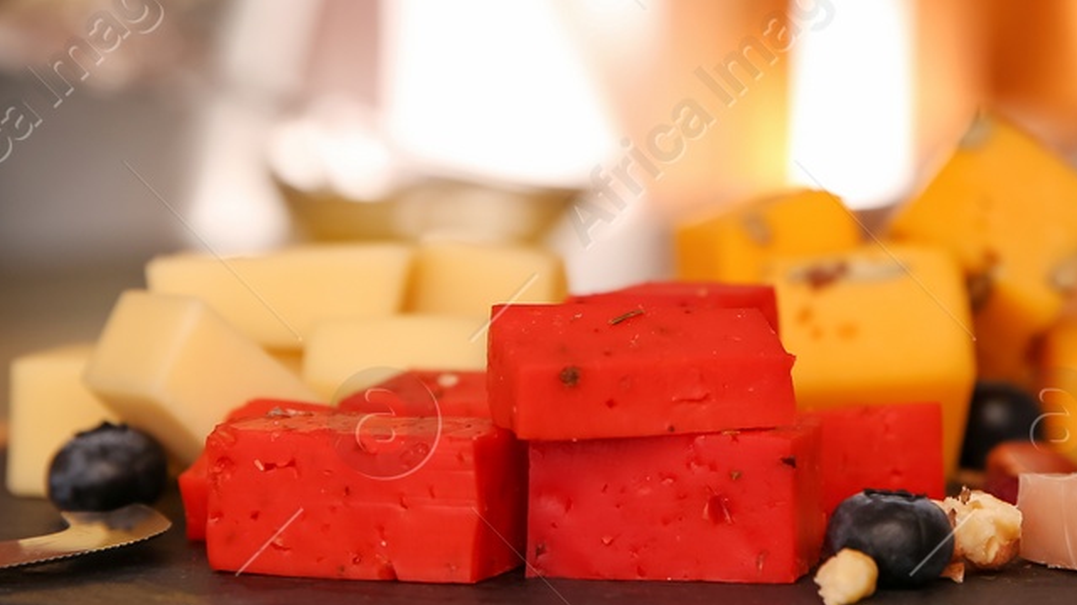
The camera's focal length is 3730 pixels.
Could you tell me how long the pale yellow cheese cube at x=290, y=285 is in the real world? A rough figure will do.
=> About 3 cm
Range to the orange cheese cube at x=1012, y=231? A rough figure will do.
=> About 42 cm
